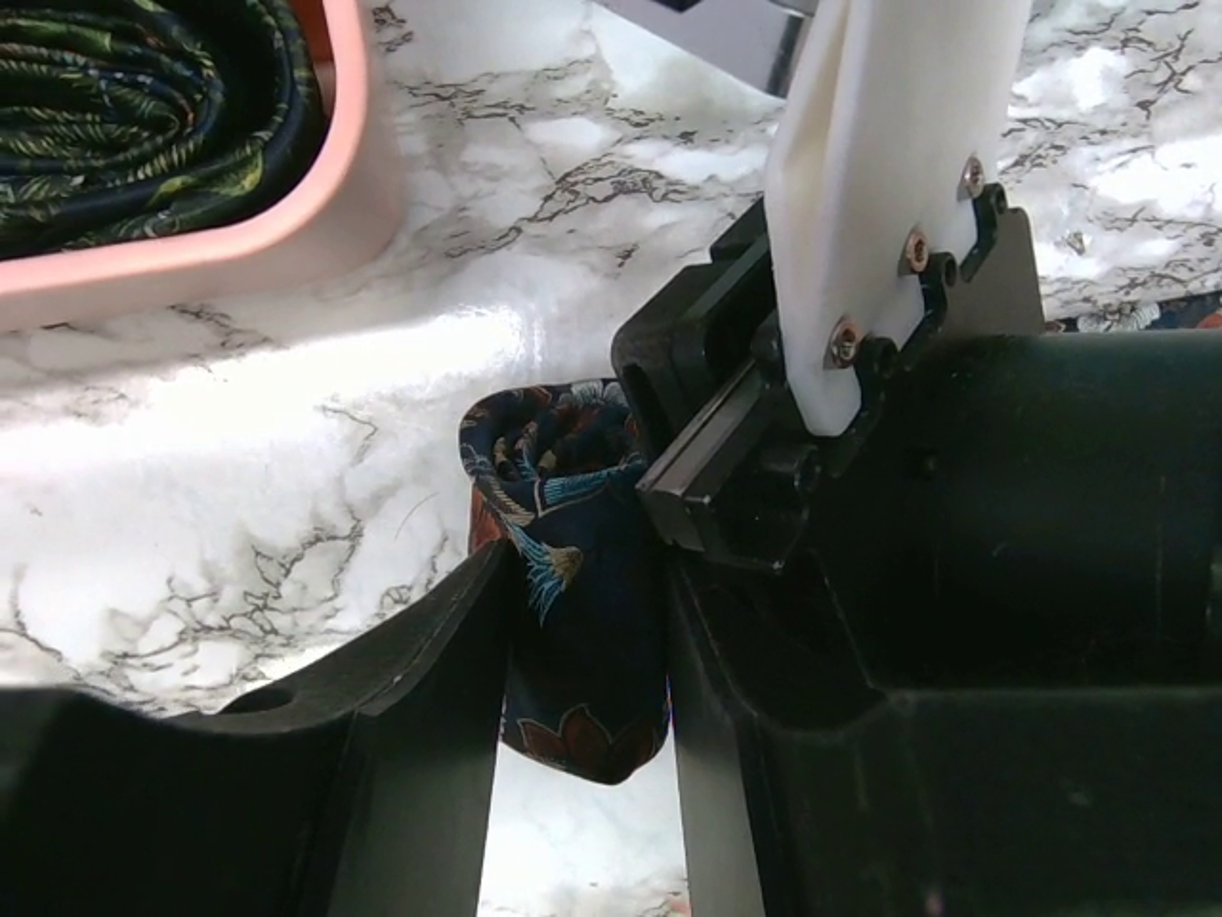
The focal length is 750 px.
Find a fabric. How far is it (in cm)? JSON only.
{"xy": [596, 726], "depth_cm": 12.9}
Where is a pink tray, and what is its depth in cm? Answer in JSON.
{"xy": [134, 268], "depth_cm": 11.6}
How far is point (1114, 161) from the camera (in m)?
0.215
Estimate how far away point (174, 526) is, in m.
0.203
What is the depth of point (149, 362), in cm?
19.8
